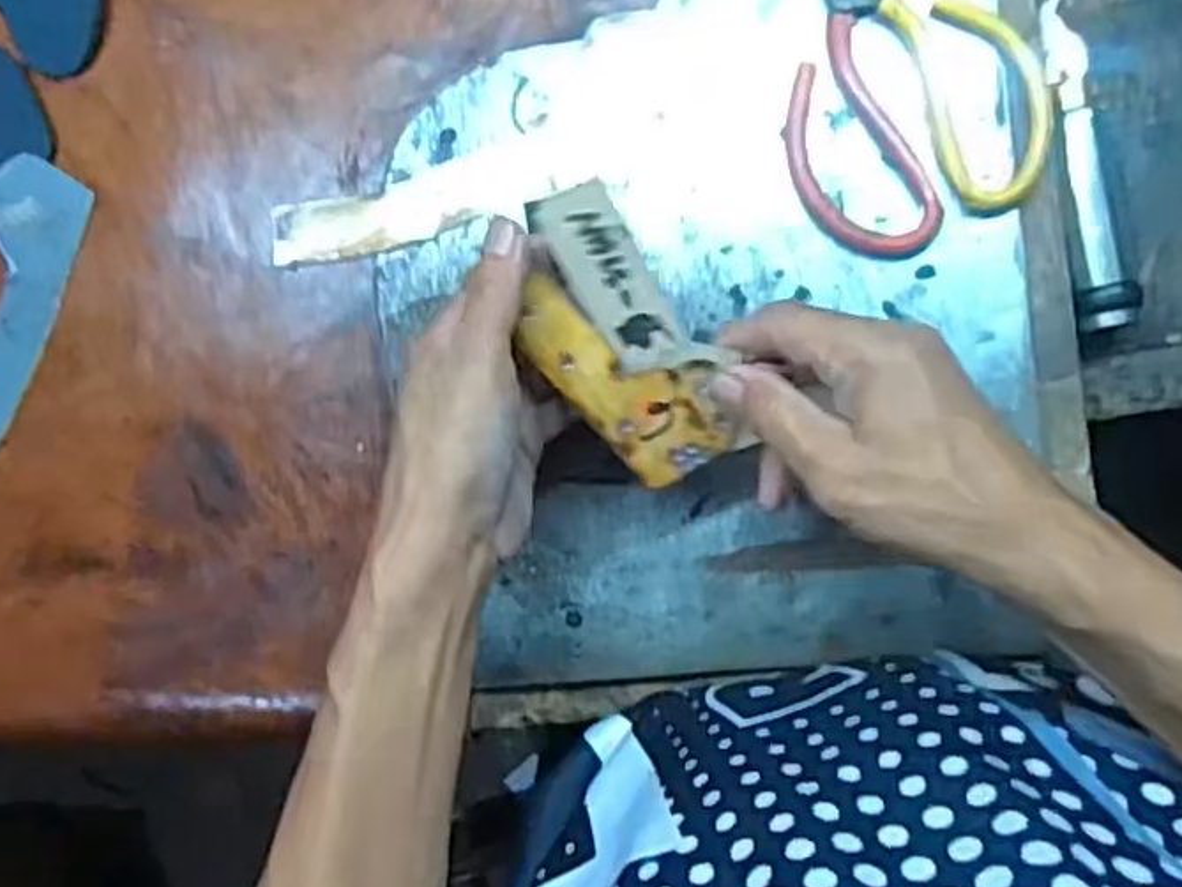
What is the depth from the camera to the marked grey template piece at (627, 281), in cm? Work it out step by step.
Edges: (556, 191), (682, 370)
Physical span parallel to the image plane: about 8.2 cm
Apparent span = sqrt((682 - 556)^2 + (370 - 191)^2) = 219 px
Focal length: about 1060 px
Distance = focal length * physical span / apparent span = 1060 * 8.2 / 219 = 39.7 cm
